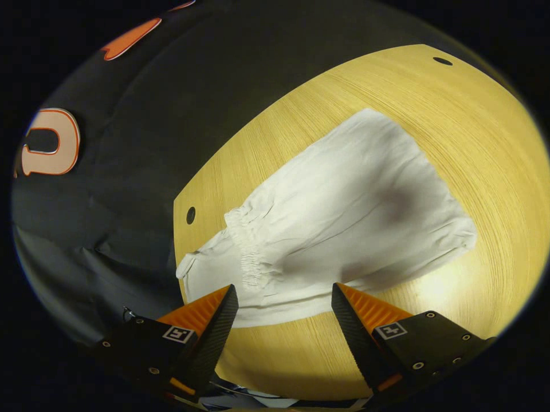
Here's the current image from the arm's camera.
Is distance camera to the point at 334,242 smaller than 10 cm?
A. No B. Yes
A
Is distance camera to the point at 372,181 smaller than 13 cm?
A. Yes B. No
B
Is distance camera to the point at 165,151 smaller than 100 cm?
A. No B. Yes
B
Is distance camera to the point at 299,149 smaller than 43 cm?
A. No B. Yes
B
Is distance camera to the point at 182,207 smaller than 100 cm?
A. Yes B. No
A
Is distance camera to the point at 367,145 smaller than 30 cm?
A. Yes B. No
A
